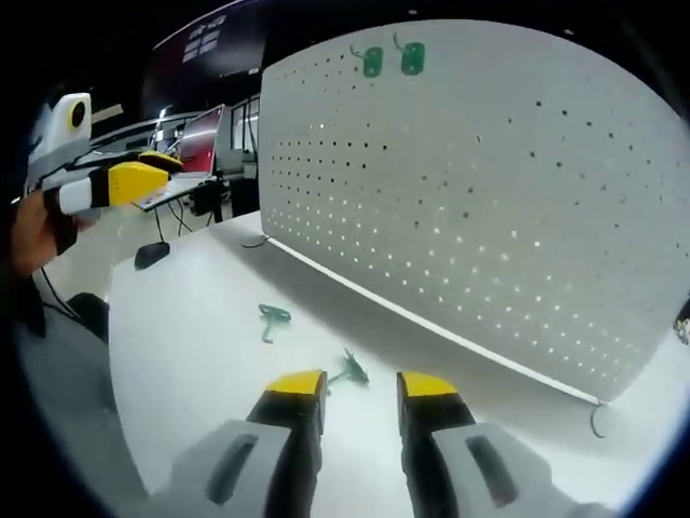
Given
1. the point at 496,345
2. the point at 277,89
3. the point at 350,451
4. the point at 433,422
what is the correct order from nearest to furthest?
the point at 433,422 → the point at 350,451 → the point at 496,345 → the point at 277,89

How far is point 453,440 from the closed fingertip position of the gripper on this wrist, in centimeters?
8.0

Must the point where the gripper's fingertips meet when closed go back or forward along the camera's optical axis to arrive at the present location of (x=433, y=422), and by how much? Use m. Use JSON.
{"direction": "back", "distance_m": 0.065}

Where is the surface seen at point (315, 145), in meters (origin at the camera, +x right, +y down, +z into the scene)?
(-0.061, -0.169, 0.289)

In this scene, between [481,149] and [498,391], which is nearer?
[481,149]

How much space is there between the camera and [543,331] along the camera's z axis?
0.18 meters

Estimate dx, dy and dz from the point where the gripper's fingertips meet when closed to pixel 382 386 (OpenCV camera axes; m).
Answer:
(0.012, 0.066, 0.074)

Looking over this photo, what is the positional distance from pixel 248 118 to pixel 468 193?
5.74 meters

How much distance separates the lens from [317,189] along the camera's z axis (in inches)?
12.47

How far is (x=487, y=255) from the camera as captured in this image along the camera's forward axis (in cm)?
20.0

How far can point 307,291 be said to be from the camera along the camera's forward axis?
327mm

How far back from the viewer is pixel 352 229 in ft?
0.99

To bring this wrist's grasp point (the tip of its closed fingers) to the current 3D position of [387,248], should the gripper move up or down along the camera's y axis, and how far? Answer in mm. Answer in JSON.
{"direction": "up", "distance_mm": 74}

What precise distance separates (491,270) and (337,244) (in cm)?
21.0

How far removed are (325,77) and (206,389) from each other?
0.40 metres

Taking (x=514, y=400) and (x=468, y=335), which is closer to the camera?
(x=514, y=400)

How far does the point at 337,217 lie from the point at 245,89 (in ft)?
18.67

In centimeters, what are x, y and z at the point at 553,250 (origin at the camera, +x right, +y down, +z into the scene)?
(18.0, -1.2, 15.3)

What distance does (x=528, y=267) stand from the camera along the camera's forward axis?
17.5cm

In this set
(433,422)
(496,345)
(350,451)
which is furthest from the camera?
(496,345)

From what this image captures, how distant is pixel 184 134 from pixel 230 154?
357.1 cm

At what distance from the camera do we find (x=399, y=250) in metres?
0.27

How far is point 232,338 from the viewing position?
0.23m

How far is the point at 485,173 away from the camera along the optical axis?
17.3 centimetres

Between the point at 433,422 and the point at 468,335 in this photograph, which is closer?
the point at 433,422

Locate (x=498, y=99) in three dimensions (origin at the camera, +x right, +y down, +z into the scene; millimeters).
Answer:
(126, -147, 134)

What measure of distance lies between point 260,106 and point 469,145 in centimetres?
39.2
